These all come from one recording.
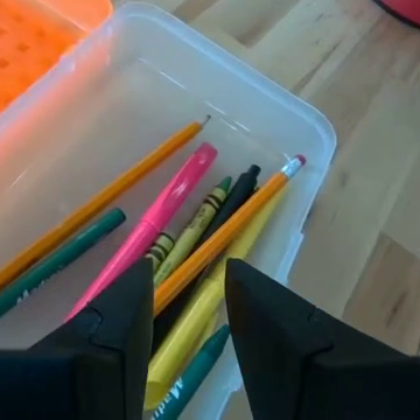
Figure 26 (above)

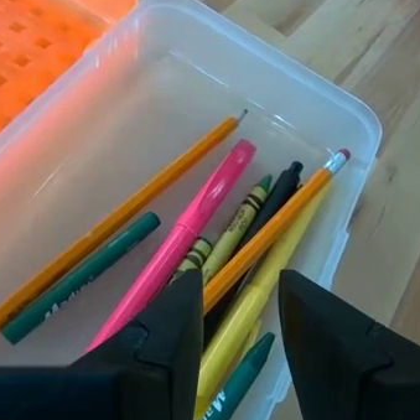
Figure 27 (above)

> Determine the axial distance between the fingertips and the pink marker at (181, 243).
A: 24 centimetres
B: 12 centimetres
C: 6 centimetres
C
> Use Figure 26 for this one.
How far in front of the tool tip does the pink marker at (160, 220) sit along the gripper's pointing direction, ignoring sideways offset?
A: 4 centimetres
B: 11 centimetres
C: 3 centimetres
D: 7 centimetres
D
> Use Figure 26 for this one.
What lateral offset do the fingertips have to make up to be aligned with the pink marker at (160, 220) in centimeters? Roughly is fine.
Left by 1 centimetre.
